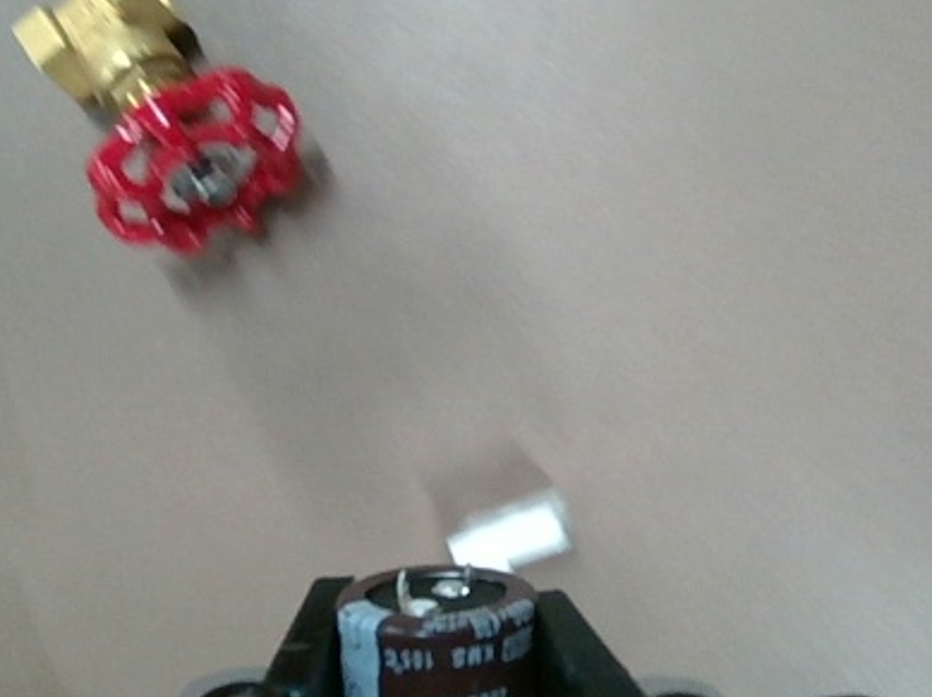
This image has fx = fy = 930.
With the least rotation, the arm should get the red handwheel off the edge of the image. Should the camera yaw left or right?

right

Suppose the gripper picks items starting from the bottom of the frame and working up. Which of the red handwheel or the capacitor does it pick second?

the red handwheel

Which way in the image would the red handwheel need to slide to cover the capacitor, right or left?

right

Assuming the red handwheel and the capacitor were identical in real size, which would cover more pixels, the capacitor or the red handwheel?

the capacitor

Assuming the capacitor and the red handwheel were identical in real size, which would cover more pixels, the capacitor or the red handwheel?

the capacitor

